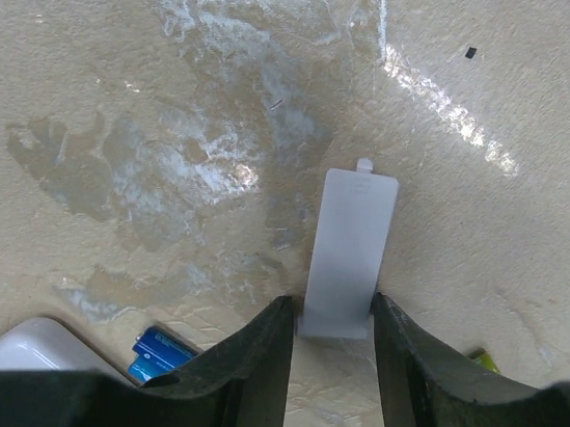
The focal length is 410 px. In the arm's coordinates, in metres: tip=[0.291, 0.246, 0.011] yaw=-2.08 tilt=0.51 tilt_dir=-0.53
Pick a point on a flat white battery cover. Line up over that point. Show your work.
Flat white battery cover: at (348, 244)
Going straight down, the gripper lands at: (331, 303)
Offset right in the picture ≈ 0.005 m
Offset up in the picture ≈ 0.024 m
Picture right, in the arm's axes = (cos(yaw), sin(yaw)) = (cos(-2.08), sin(-2.08)) = (-0.487, -0.873)
Picture up, in the arm's axes = (-sin(yaw), cos(yaw)) = (0.873, -0.487)
Move = offset right × picture right + offset up × picture up = 0.005 × (-0.487, -0.873) + 0.024 × (0.873, -0.487) = (0.019, -0.016) m
Target = tip + move = (0.291, 0.246) + (0.019, -0.016) = (0.310, 0.230) m
Length of the move = √(0.019² + (-0.016)²) = 0.025 m
Lined up before the move (within 0.02 m)? 0.025 ≥ 0.02, so no
